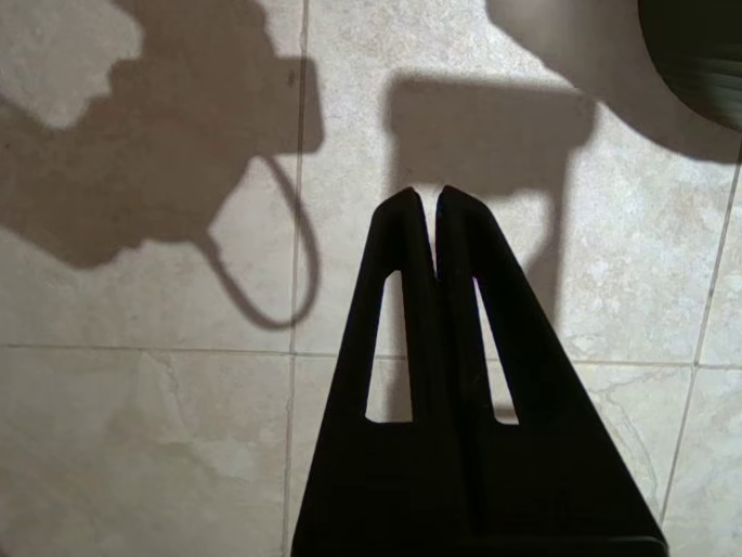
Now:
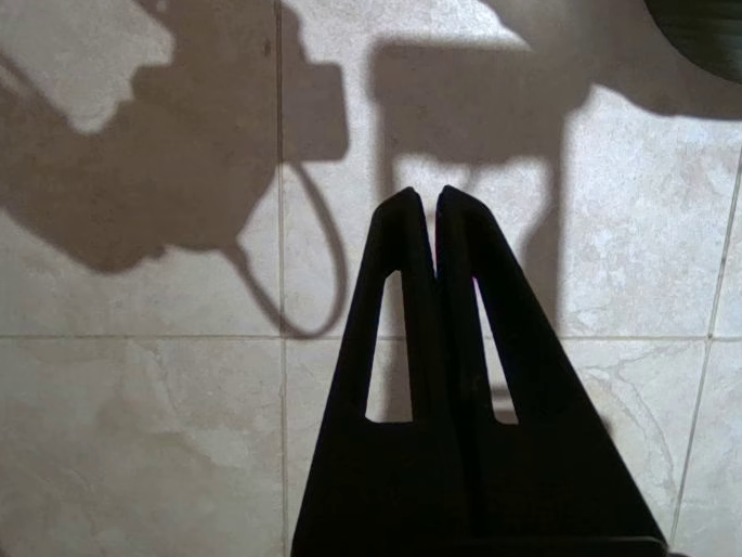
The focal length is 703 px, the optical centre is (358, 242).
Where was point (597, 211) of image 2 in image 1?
[595, 243]
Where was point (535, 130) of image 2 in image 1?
[540, 164]
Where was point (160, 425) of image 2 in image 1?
[169, 435]
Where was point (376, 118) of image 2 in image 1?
[391, 148]
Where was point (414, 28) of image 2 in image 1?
[431, 65]
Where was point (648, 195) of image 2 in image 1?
[643, 229]
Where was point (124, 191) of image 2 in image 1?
[146, 208]
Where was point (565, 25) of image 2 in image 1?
[573, 68]
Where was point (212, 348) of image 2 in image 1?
[224, 362]
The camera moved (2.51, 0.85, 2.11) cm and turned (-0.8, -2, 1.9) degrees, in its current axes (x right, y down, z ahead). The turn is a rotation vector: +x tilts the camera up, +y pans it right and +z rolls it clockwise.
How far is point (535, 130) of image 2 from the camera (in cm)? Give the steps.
Same point in image 1: (540, 164)
Lens distortion: small
Corrected for the turn = (540, 164) rotated by (0.8, 2, -1.9) degrees = (564, 147)
Parallax in x = 564 - 535 = 29 px
Pixels from centre = 564 - 358 = 206 px
Depth = (focal length × move right - pixels from centre × move ahead) / parallax = (703 × 2.51 - 206 × 2.11) / 29 = (1764.53 - 434.66) / 29 = 1329.87 / 29 = 45.9 cm
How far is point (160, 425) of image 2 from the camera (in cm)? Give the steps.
Same point in image 1: (169, 435)
Lens distortion: small
Corrected for the turn = (169, 435) rotated by (0.8, 2, -1.9) degrees = (202, 429)
Parallax in x = 202 - 160 = 42 px
Pixels from centre = 202 - 358 = -156 px
Depth = (focal length × move right - pixels from centre × move ahead) / parallax = (703 × 2.51 - (-156) × 2.11) / 42 = (1764.53 - (-329.16)) / 42 = 2093.69 / 42 = 49.8 cm
